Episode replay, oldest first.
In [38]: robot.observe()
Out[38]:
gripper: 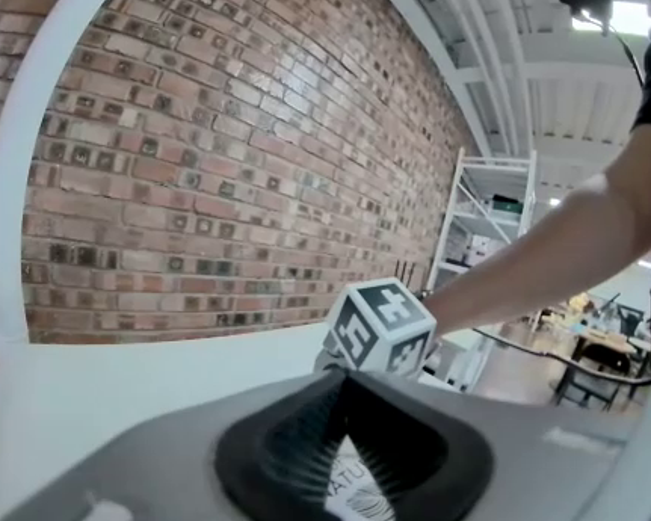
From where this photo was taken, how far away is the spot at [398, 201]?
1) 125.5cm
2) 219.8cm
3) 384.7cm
1)
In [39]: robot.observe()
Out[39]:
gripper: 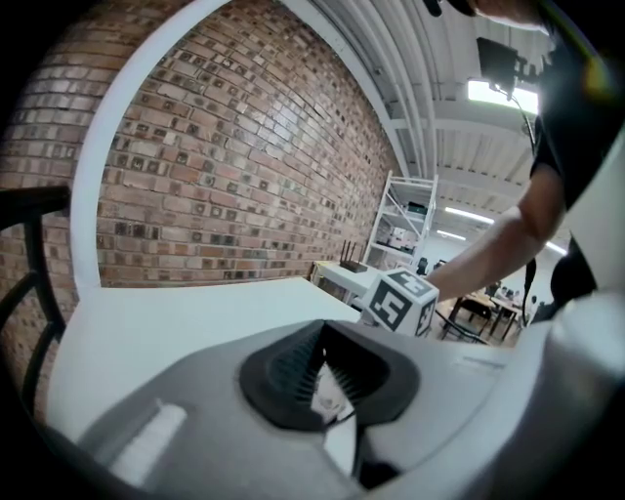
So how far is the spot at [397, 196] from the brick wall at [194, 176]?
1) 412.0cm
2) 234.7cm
2)
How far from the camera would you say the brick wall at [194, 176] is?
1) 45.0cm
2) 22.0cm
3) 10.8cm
1)
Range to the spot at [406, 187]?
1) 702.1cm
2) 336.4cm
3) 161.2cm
3)
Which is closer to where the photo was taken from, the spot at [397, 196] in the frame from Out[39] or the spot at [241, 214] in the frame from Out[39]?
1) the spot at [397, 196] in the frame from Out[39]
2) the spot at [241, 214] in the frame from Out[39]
2)
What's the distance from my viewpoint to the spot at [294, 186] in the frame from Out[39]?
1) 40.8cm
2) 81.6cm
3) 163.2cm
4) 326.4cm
2)
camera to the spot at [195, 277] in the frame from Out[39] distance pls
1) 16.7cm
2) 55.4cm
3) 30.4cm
2)
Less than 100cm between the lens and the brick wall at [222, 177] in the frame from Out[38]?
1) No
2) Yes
2)
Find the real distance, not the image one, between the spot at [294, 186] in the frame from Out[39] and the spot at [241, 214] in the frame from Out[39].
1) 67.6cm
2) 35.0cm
2)
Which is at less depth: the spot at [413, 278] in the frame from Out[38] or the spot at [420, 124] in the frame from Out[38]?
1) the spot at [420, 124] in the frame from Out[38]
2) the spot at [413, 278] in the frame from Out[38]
1)
